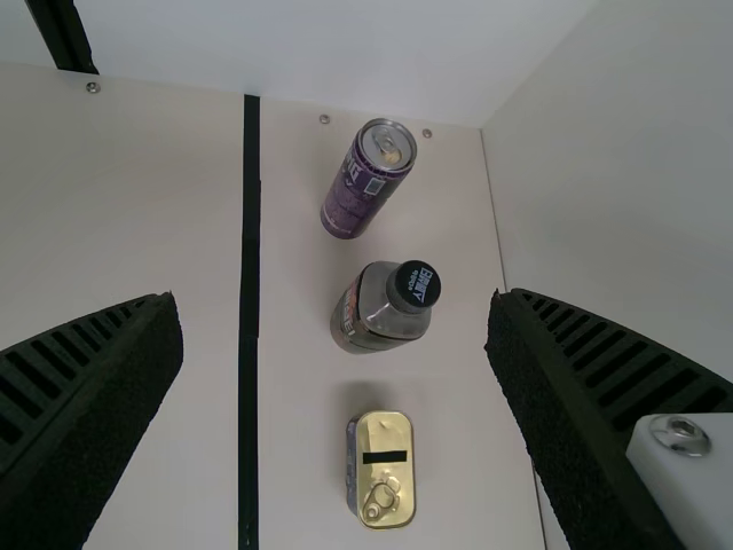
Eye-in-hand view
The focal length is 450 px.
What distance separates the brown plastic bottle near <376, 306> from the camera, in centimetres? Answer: About 36.4 centimetres.
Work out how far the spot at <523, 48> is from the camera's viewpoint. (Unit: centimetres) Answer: About 50.2 centimetres.
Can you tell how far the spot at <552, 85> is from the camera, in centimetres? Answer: 50.4 centimetres.
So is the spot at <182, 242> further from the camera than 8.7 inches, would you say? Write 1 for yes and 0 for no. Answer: 1
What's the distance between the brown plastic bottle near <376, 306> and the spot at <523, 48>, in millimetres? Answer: I get 355 millimetres.
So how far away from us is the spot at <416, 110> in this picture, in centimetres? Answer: About 59.1 centimetres from the camera.
